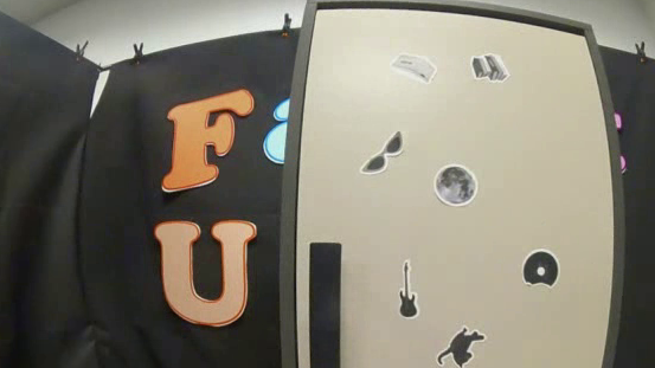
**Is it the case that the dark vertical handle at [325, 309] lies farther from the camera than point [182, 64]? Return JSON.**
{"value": false}

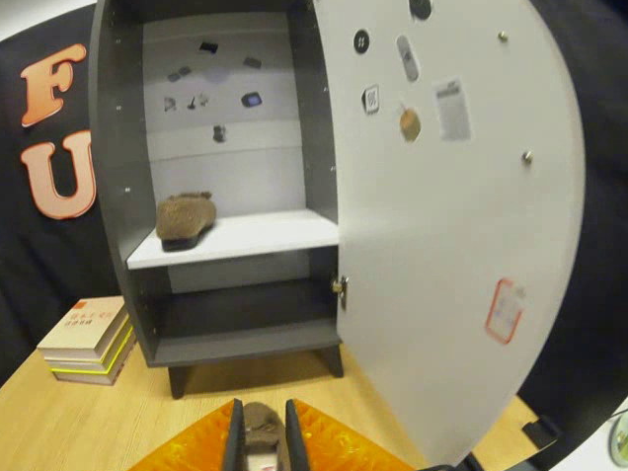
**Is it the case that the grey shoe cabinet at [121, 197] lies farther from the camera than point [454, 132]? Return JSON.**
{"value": true}

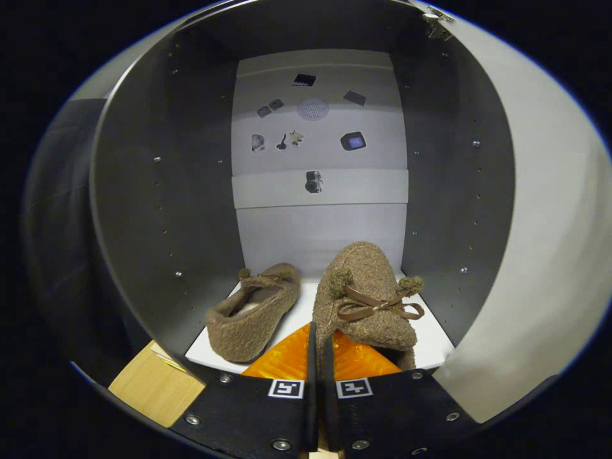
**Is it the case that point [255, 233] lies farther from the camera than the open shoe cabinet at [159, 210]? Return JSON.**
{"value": true}

